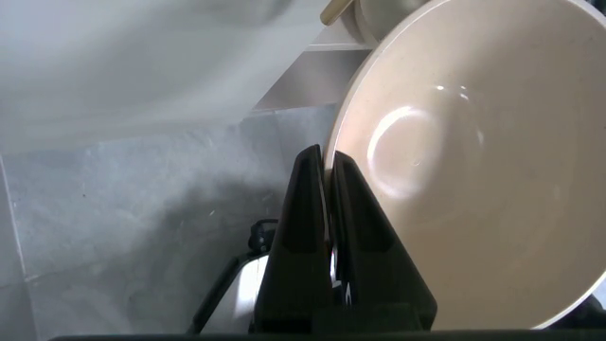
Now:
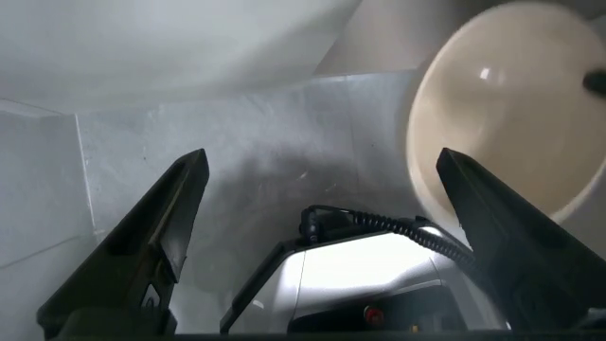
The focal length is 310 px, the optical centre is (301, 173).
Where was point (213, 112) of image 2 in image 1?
[154, 146]
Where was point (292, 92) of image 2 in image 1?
[228, 125]
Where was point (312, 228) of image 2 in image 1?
[261, 240]
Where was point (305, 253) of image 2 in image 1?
[258, 261]
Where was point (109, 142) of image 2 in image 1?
[42, 182]
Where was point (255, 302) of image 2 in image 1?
[218, 314]
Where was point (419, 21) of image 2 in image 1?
[331, 66]
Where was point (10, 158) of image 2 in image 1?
out of view
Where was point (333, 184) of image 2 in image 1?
[271, 204]
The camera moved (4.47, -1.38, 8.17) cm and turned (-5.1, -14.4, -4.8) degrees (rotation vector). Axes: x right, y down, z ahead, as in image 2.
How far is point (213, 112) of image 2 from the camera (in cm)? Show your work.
In image 1: (154, 146)
Lens distortion: small
With the camera's turn undone = (154, 146) rotated by (5.1, 14.4, 4.8) degrees = (243, 113)
Disparity in x = 243 − 213 = 30 px
Pixels from centre = 243 − 301 = -58 px
Depth = (focal length × move right − pixels from centre × move ahead) / disparity = (310 × 4.47 − (-58) × 8.17) / 30 = (1385.7 − (-473.86)) / 30 = 1859.56 / 30 = 62.0 cm
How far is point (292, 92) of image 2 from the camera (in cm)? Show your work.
In image 1: (228, 125)
Lens distortion: small
With the camera's turn undone = (228, 125) rotated by (5.1, 14.4, 4.8) degrees = (312, 95)
Disparity in x = 312 − 292 = 20 px
Pixels from centre = 312 − 301 = 11 px
Depth = (focal length × move right − pixels from centre × move ahead) / disparity = (310 × 4.47 − 11 × 8.17) / 20 = (1385.7 − 89.87) / 20 = 1295.83 / 20 = 64.8 cm
